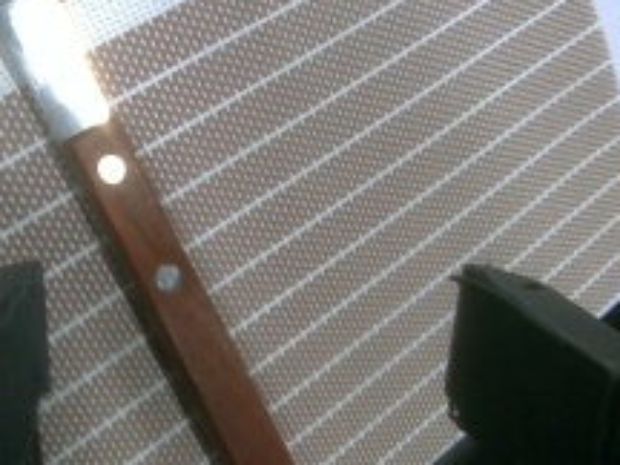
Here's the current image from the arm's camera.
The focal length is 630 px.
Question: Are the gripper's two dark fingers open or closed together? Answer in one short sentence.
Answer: The fingers are open, with a gap between them.

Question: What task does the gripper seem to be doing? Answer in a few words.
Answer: Reaching to pick up a utensil

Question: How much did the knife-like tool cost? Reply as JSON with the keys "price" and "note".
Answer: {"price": null, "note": "The photo can't show what it cost."}

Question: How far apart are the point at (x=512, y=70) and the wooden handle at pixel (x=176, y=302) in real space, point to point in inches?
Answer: 5.0

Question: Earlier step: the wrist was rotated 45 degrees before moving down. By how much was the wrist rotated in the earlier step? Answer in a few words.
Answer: 45 degrees

